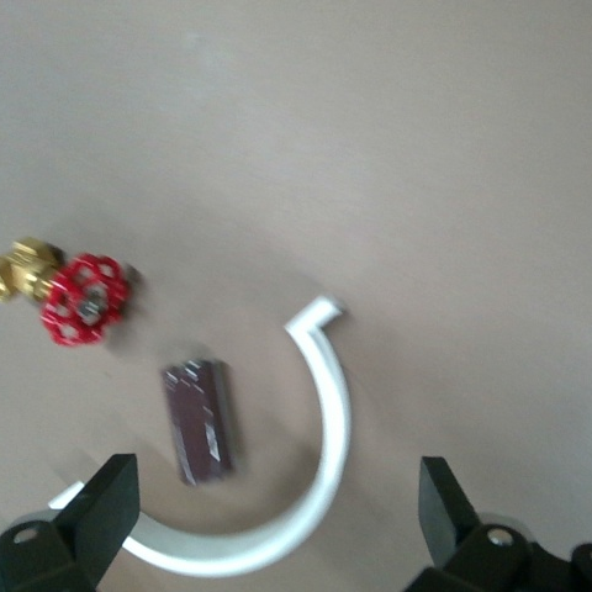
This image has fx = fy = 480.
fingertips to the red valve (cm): 14.6
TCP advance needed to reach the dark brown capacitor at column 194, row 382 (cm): 8.4
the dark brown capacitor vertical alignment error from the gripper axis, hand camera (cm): 1.3 up
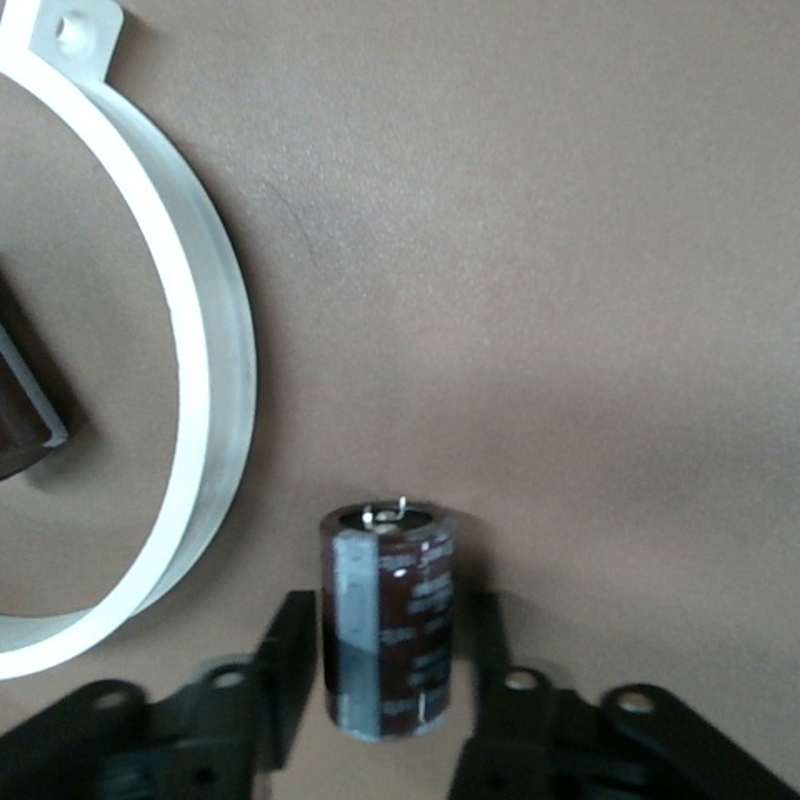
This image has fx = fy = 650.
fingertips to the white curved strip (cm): 16.3
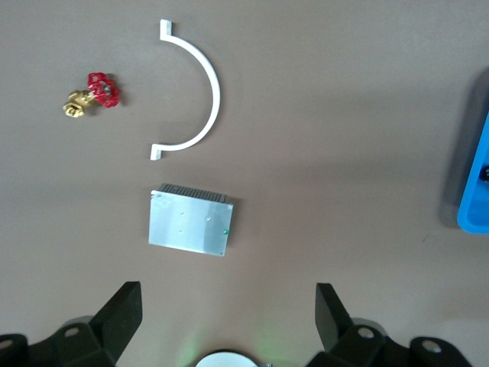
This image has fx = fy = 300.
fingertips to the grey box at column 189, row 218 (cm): 32.5
